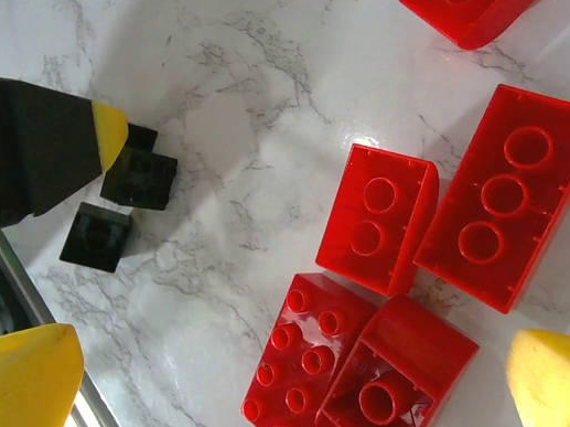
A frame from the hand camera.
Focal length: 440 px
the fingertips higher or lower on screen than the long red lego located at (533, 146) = Lower
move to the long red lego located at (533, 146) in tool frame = Right 7 centimetres, then up 3 centimetres, then forward 6 centimetres
